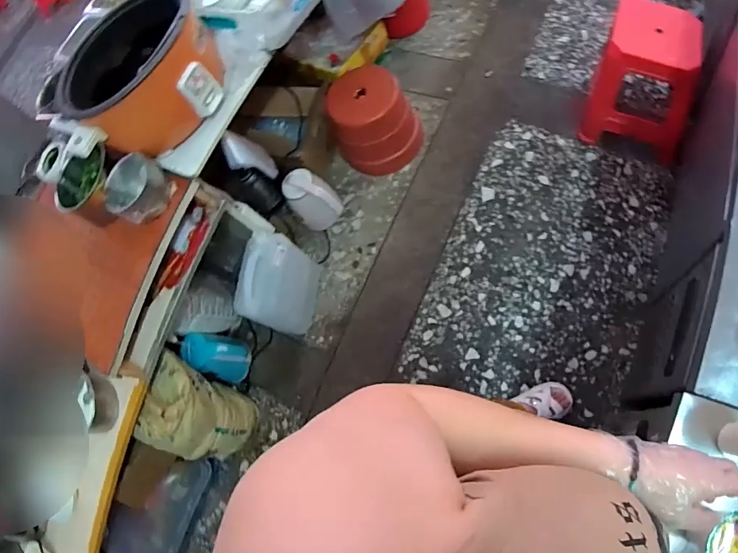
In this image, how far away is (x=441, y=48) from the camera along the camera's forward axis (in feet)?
5.930

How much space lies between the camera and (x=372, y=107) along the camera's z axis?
1.498 meters

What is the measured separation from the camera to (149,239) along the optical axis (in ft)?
3.248

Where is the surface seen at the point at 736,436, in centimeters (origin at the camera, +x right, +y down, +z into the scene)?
(51.7, 24.1, 53.0)

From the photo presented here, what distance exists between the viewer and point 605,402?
123.8 cm

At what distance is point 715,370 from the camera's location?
1.907 feet

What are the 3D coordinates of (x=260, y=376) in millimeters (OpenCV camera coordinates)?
(-378, 341, 1635)

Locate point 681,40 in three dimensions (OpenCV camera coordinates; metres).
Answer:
(0.905, -0.717, 1.114)

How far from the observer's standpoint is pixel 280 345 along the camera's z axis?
1.643m

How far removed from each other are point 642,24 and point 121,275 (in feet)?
4.926

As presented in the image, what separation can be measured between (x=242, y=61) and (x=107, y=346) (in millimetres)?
695

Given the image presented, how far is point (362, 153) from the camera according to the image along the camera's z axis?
5.339ft

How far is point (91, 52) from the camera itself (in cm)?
90.6

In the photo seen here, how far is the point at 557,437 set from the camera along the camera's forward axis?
1.116 ft
